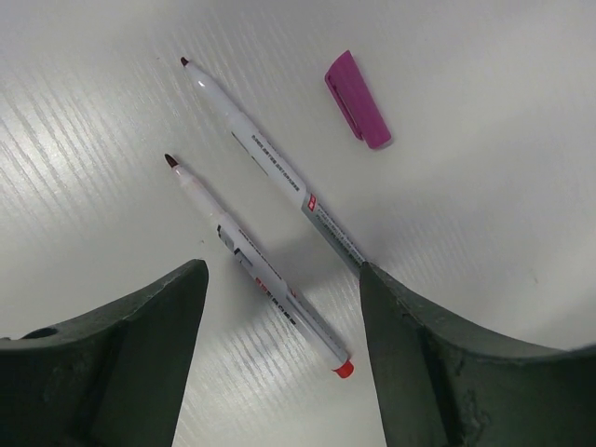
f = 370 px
Order the longer-looking pen located at (270, 158) and the spot at (176, 330) by distance to the camera: which is closest?
Answer:
spot at (176, 330)
The red-ended pen located at (256, 270) is how far from the camera in metres?
Answer:
0.17
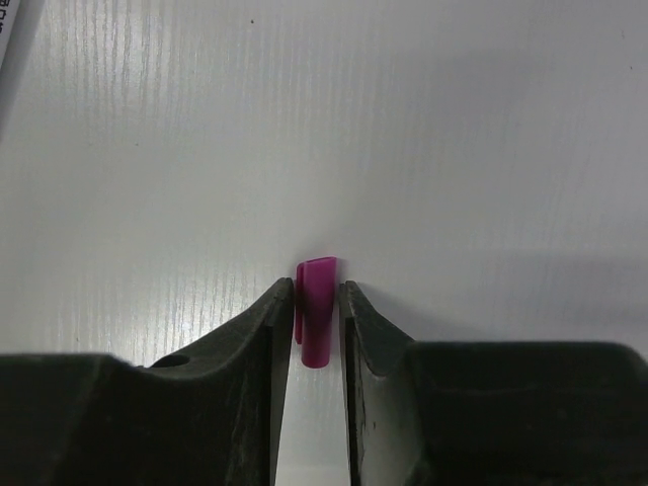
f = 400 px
The magenta cap located at (317, 314) is how far from the camera in metres?
Answer:
0.15
